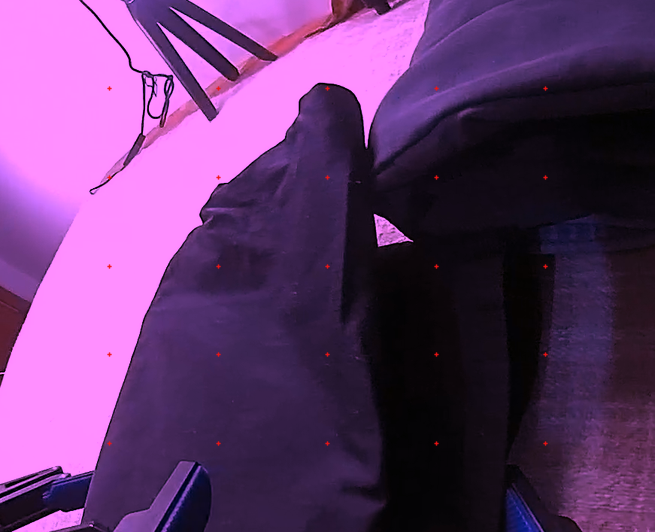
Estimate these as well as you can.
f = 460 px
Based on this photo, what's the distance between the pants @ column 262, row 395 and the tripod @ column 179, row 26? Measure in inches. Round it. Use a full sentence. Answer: The segment joining the pants @ column 262, row 395 and the tripod @ column 179, row 26 has a length of 16 in.
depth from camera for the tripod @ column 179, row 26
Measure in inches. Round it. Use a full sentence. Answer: The tripod @ column 179, row 26 has a depth from the camera of 16 in.
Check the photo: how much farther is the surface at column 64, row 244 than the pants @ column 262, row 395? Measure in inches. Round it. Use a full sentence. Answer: Taking the pants @ column 262, row 395 as the reference, the surface at column 64, row 244 is farther away by 22 in.
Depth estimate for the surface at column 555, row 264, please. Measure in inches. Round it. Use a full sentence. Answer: The surface at column 555, row 264 lies at roughly 5 in from the camera.
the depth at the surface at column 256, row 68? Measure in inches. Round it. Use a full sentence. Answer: The camera depth at the surface at column 256, row 68 is 18 in.
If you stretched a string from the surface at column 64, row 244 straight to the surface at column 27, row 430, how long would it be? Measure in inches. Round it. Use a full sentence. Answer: Measured in 3D, the distance from the surface at column 64, row 244 to the surface at column 27, row 430 is 16 in.
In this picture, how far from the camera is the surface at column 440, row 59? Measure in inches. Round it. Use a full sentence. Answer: The camera is separated from the surface at column 440, row 59 by 4 in.
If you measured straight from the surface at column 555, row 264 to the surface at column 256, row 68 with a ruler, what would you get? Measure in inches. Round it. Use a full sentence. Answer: The surface at column 256, row 68 lies at a distance from the surface at column 555, row 264 of about 17 in.
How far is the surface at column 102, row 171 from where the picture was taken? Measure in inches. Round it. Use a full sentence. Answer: Seen from the camera, the surface at column 102, row 171 lies at a depth of 32 in.
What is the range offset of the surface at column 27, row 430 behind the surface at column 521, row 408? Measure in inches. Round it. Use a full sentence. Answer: Depth-wise, the surface at column 27, row 430 exceeds the surface at column 521, row 408 by 11 in.
